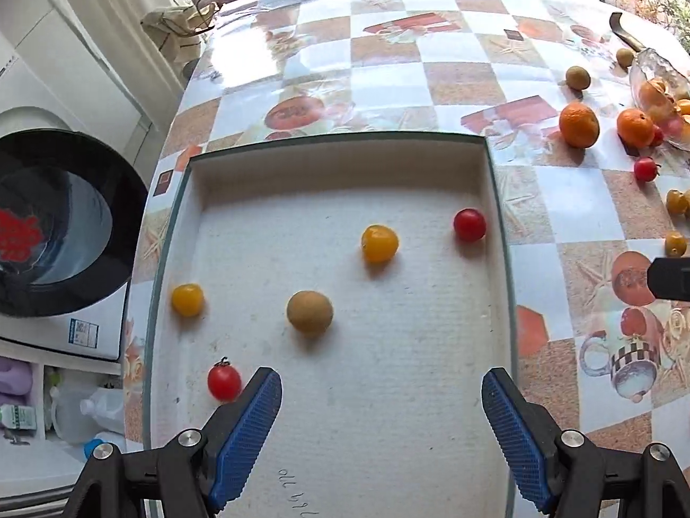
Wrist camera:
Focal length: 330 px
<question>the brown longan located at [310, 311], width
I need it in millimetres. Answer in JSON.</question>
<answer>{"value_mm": 26}</answer>
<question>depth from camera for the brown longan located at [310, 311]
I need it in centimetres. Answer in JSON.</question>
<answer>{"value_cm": 16.8}</answer>
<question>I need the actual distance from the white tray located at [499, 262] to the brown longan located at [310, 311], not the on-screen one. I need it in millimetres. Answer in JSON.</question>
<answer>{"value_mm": 104}</answer>
